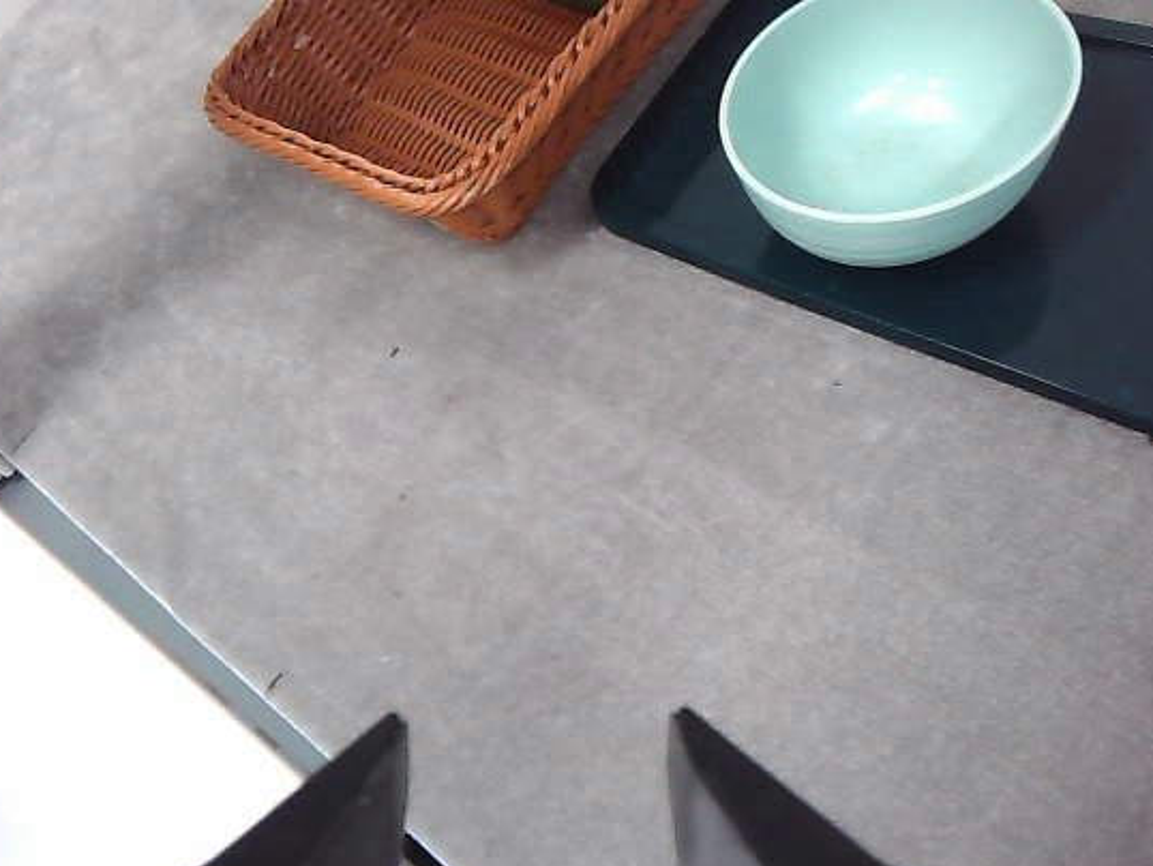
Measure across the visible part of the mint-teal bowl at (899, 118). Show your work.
True span ≈ 11.1 cm
Edges: (719, 133), (1061, 133)
Span in pixels = 1061 − 719 = 342 px
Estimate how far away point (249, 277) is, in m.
0.503
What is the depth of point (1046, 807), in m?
0.285
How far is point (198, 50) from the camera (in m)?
0.611
